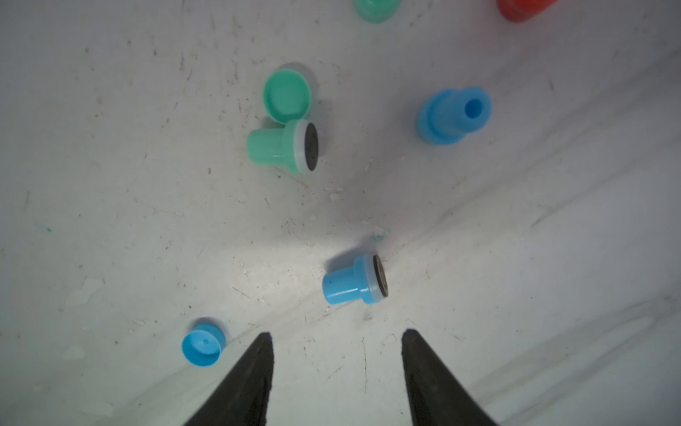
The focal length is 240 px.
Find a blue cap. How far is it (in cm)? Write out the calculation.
Position in the image: (204, 343)
Endpoints: (193, 363), (214, 325)
Apparent size = sqrt((214 - 193)^2 + (363 - 325)^2) = 43 px
Actual size: about 3.0 cm
Depth = focal length * actual size / apparent size = 240 * 3.0 / 43 = 16.7 cm
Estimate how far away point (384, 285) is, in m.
0.144
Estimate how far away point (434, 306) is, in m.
0.161
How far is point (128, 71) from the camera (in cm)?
13.5
